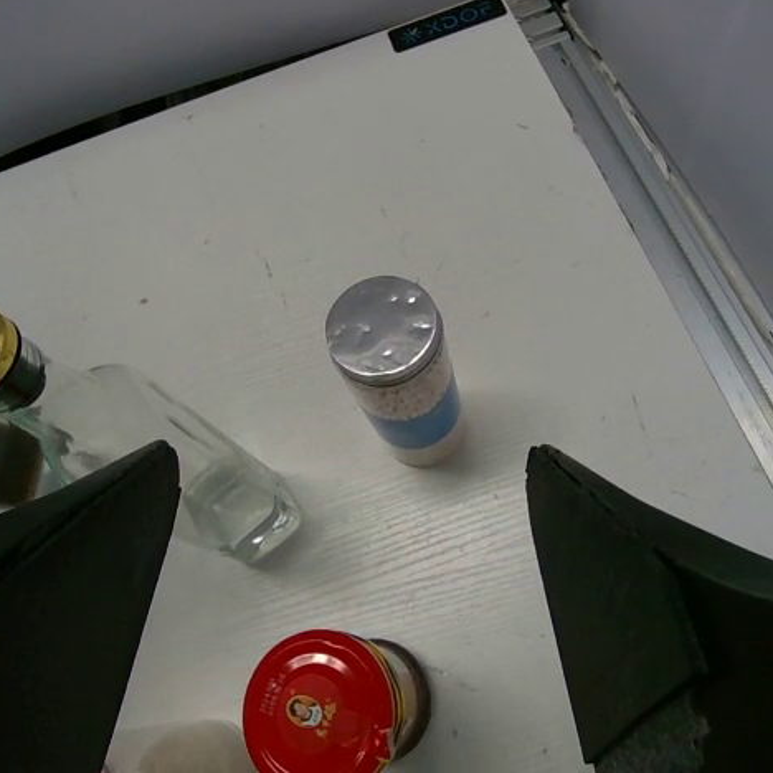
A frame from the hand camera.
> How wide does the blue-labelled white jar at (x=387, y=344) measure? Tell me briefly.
0.052 m wide.
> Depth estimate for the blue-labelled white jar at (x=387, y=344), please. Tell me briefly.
0.313 m from the camera.
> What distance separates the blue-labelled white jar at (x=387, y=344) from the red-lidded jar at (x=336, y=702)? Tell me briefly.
roughly 0.160 m
